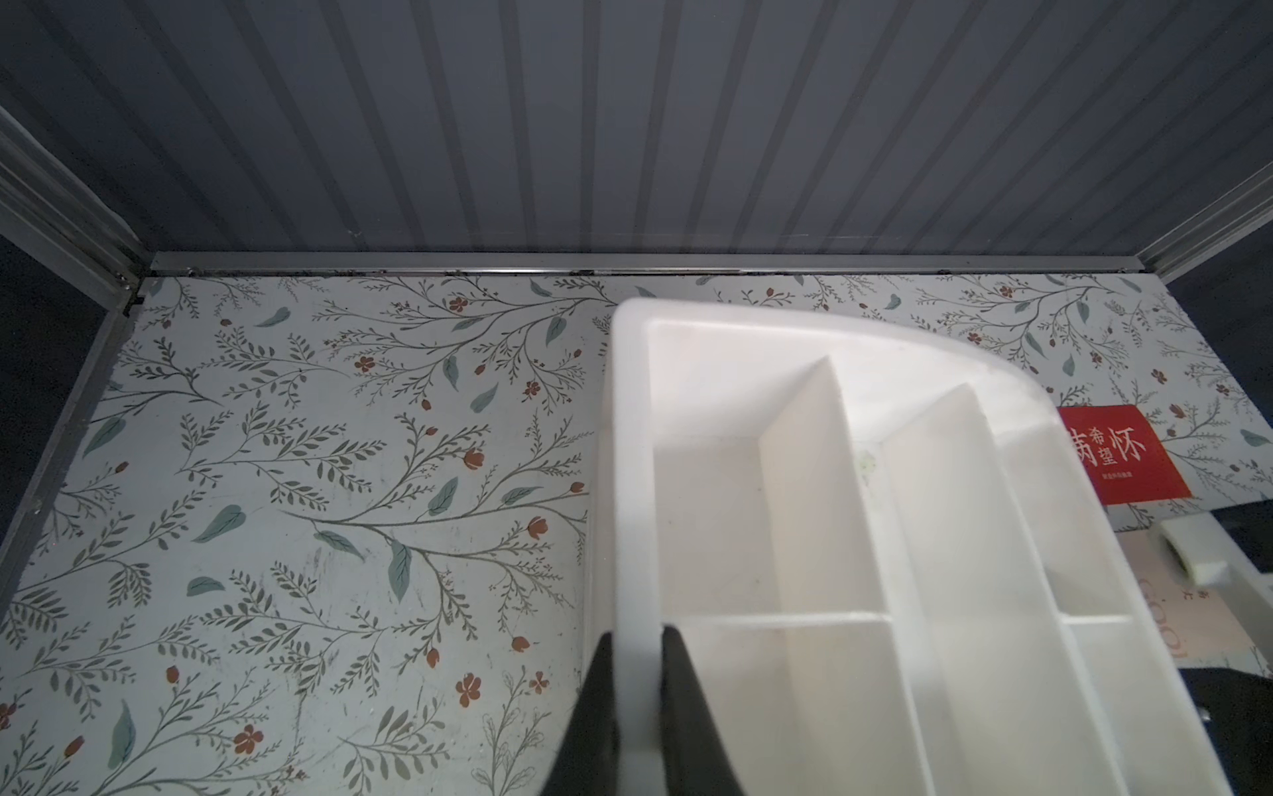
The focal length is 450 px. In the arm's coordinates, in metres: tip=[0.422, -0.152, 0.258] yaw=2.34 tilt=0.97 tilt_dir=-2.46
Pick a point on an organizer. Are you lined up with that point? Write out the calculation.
Organizer: at (846, 512)
Going straight down, the gripper lands at: (637, 648)
Gap right in the picture ≈ 0.072 m
Gap up in the picture ≈ 0.037 m
Picture right, in the arm's axes = (cos(yaw), sin(yaw)) = (cos(2.34), sin(2.34)) = (-0.696, 0.718)
Picture up, in the arm's axes = (-sin(yaw), cos(yaw)) = (-0.718, -0.696)
Move = gap right · picture right + gap up · picture up = 0.072 · (-0.696, 0.718) + 0.037 · (-0.718, -0.696) = (-0.077, 0.026) m
New position = tip + move = (0.422, -0.152) + (-0.077, 0.026) = (0.345, -0.126) m
Distance to move = √((-0.077)² + 0.026²) = 0.081 m
Lined up (within 0.02 m)? 0.081 ≥ 0.02, so no
